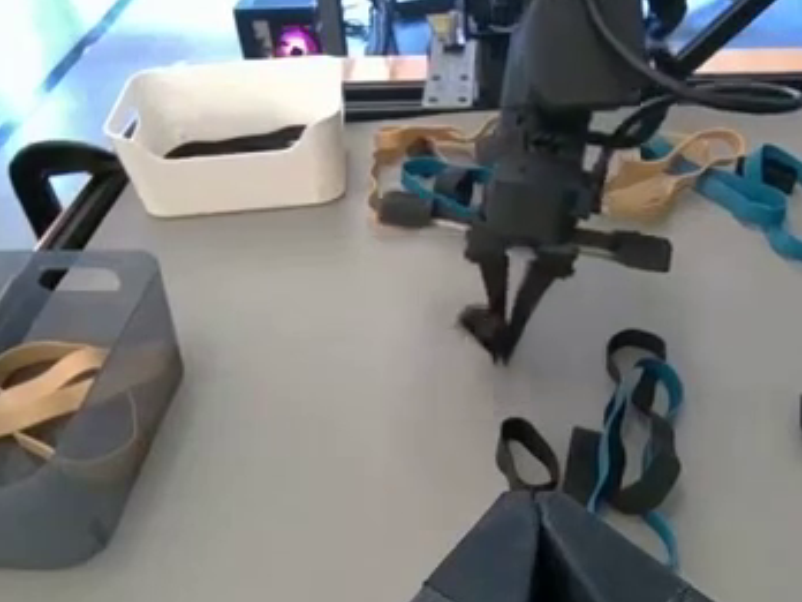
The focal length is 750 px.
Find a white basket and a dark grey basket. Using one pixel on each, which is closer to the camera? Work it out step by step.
White basket: at (213, 102), depth ≈ 72.2 cm
Dark grey basket: at (8, 510), depth ≈ 36.3 cm
Depths: 36.3 < 72.2
Closer to the camera: dark grey basket
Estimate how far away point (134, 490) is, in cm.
44.1
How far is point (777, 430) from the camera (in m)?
0.453
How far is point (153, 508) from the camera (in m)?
0.431
